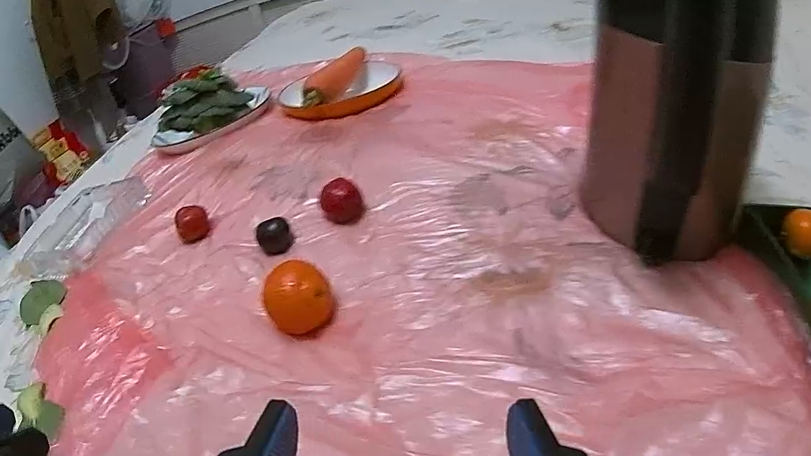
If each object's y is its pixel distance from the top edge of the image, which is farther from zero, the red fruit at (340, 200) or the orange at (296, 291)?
the orange
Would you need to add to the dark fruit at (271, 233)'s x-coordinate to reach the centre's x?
yes
